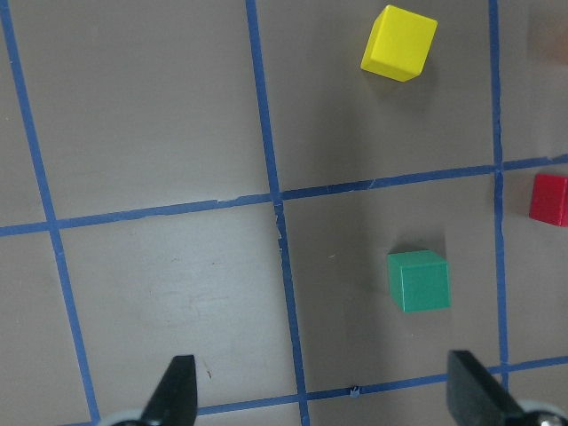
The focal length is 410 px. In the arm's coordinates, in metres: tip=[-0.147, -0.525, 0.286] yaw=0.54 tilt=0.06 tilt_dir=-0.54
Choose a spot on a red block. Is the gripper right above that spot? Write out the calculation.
Red block: pixel (548, 206)
Where the gripper would land: (289, 223)
Gap right in the picture ≈ 0.271 m
Gap up in the picture ≈ 0.018 m
Picture right, in the arm's axes = (cos(yaw), sin(yaw)) = (cos(0.54), sin(0.54)) = (0.858, 0.514)
Picture up, in the arm's axes = (-sin(yaw), cos(yaw)) = (-0.514, 0.858)
Move = gap right · picture right + gap up · picture up = 0.271 · (0.858, 0.514) + 0.018 · (-0.514, 0.858) = (0.223, 0.155) m
Target = tip + move = (-0.147, -0.525) + (0.223, 0.155) = (0.076, -0.370) m
Length of the move = √(0.223² + 0.155²) = 0.272 m
Lined up (within 0.02 m)? 0.272 ≥ 0.02, so no
